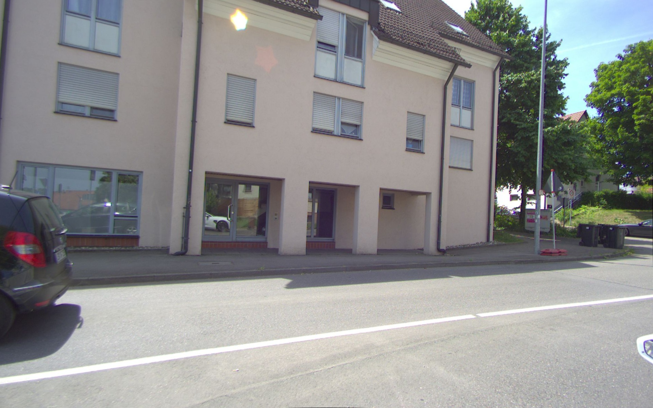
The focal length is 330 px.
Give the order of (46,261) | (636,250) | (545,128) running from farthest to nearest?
(545,128), (636,250), (46,261)

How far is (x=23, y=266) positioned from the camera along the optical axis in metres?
3.41

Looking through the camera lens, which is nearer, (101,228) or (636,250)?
(101,228)

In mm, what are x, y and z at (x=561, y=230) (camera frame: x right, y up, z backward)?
(14875, -1501, -21462)

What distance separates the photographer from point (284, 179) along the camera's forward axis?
399 inches

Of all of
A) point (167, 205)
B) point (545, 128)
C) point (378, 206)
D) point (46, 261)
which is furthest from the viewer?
point (545, 128)

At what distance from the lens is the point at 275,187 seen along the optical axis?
11.8m

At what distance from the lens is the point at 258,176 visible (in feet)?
38.0

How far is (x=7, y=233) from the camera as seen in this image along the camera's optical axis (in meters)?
3.35

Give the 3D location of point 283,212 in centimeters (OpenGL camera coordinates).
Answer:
(-136, -17, -1011)

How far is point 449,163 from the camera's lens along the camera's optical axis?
15.2 m

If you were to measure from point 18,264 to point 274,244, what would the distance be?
8.56 meters

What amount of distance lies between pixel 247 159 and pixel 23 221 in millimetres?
6496

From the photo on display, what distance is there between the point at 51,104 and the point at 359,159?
8941mm

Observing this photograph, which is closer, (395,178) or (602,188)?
(395,178)

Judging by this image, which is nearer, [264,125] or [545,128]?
[264,125]

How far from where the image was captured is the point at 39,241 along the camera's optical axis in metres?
3.47

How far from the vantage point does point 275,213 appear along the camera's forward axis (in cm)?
1179

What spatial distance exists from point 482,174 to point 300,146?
999 cm

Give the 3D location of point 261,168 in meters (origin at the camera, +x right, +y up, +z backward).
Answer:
(-1.99, 1.08, -9.83)

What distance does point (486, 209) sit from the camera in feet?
52.8

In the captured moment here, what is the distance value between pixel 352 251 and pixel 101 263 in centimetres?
708

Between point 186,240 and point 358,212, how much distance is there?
5.35 meters
